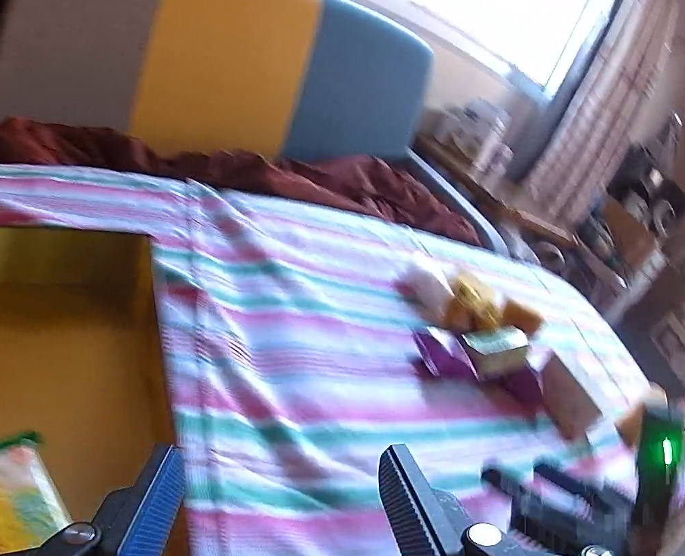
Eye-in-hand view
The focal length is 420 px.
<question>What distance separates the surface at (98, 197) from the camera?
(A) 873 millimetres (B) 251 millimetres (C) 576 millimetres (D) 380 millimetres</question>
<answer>(D) 380 millimetres</answer>
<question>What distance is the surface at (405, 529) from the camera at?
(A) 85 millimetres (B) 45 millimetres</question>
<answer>(A) 85 millimetres</answer>
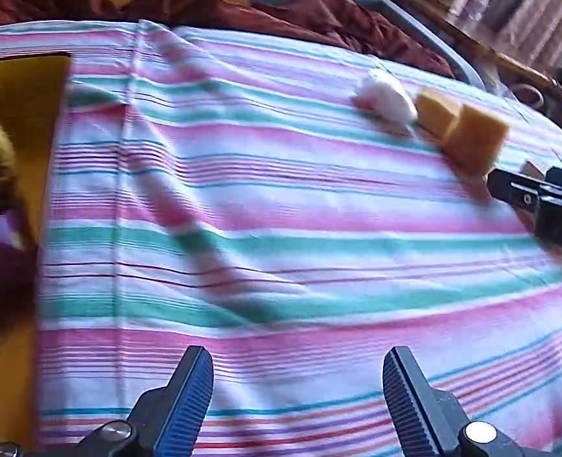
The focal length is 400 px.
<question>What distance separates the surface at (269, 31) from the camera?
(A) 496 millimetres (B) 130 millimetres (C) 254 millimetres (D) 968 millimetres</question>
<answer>(A) 496 millimetres</answer>
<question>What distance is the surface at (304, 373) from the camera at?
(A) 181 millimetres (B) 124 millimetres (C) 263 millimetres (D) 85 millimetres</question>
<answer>(A) 181 millimetres</answer>
